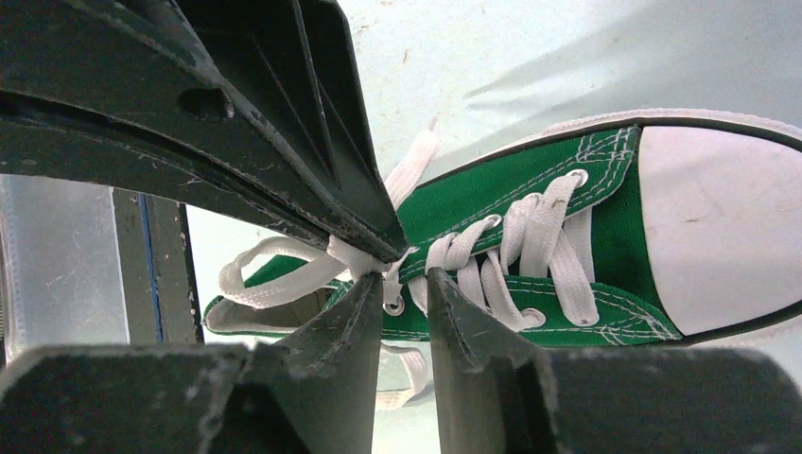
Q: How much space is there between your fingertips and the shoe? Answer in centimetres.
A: 7.4 cm
